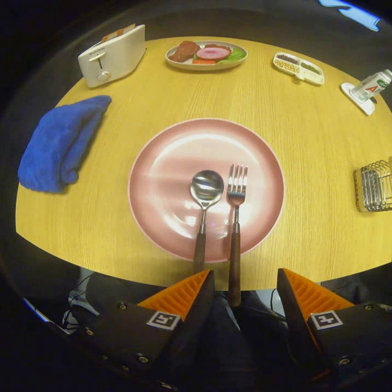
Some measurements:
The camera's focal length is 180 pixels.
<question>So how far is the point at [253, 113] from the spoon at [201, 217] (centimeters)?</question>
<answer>Straight line: 22.7 centimeters.</answer>
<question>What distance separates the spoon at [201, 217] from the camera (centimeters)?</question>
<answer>It's about 22.5 centimeters away.</answer>
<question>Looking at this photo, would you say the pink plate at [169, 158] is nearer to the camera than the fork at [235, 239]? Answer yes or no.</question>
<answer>No.</answer>
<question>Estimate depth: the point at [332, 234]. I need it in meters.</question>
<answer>0.222 meters.</answer>
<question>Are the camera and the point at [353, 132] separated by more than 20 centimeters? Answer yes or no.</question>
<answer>Yes.</answer>
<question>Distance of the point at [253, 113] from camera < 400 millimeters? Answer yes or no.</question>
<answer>Yes.</answer>
